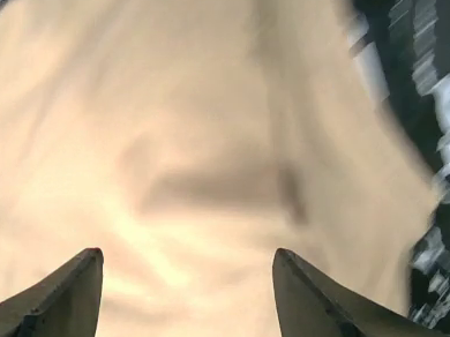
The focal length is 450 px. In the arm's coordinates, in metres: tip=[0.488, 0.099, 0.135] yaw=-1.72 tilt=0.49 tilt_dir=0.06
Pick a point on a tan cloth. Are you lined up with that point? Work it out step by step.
Tan cloth: pixel (162, 107)
Going straight down, the gripper lands at: (212, 153)
Offset right in the picture ≈ -0.027 m
Offset up in the picture ≈ 0.026 m
Picture right, in the arm's axes = (cos(yaw), sin(yaw)) = (cos(-1.72), sin(-1.72)) = (-0.149, -0.989)
Picture up, in the arm's axes = (-sin(yaw), cos(yaw)) = (0.989, -0.149)
Move = offset right · picture right + offset up · picture up = -0.027 · (-0.149, -0.989) + 0.026 · (0.989, -0.149) = (0.030, 0.023) m
Goal = tip + move = (0.488, 0.099) + (0.030, 0.023) = (0.518, 0.122) m
Distance to move = √(0.030² + 0.023²) = 0.038 m
Lined up (within 0.02 m)? 0.038 ≥ 0.02, so no
